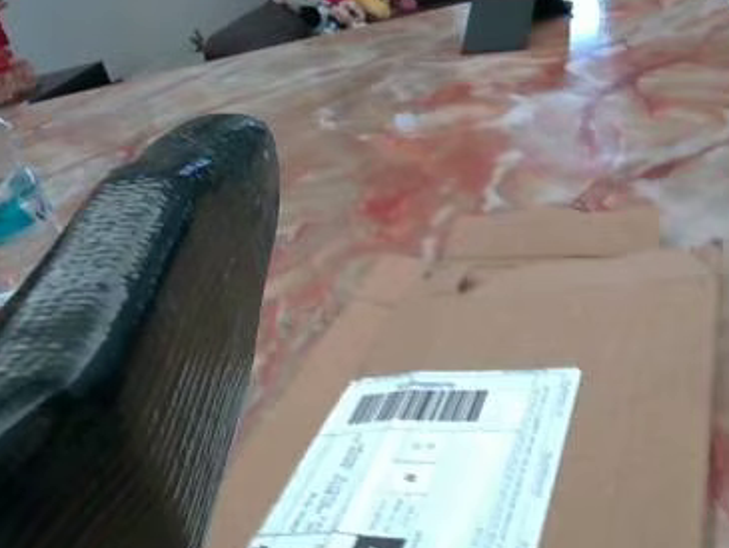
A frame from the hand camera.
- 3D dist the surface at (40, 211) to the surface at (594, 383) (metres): 0.350
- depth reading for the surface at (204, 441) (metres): 0.078
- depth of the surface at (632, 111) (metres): 0.494
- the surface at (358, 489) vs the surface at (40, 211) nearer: surface at (358, 489)
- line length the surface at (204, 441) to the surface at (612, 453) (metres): 0.203
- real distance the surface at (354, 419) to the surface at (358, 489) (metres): 0.036
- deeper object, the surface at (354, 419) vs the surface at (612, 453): surface at (354, 419)
